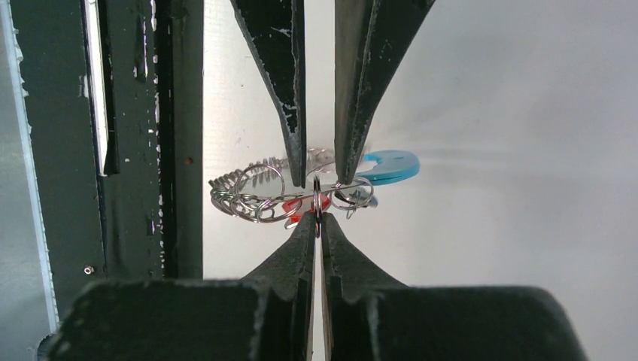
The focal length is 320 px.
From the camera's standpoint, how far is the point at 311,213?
0.137 m

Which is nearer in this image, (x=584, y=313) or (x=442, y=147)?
(x=442, y=147)

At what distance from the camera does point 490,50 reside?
0.289m

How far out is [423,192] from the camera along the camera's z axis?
326 millimetres

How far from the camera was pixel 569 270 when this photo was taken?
0.355 metres

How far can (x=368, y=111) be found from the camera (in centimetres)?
10.9

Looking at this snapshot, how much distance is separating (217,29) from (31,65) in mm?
169

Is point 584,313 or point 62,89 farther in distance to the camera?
point 584,313

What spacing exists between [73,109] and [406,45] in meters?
0.325

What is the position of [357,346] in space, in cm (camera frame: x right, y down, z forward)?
(0.4, 1.9, 3.8)

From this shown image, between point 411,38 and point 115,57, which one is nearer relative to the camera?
point 411,38

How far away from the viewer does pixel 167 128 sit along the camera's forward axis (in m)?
0.310

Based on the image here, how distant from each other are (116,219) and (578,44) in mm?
472

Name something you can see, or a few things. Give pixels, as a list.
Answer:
- keyring (245, 194)

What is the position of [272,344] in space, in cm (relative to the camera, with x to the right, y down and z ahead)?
(-0.5, 1.8, 3.5)

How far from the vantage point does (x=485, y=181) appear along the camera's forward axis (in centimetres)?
32.4

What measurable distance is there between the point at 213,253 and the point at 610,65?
425 mm

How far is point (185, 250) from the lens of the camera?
353mm
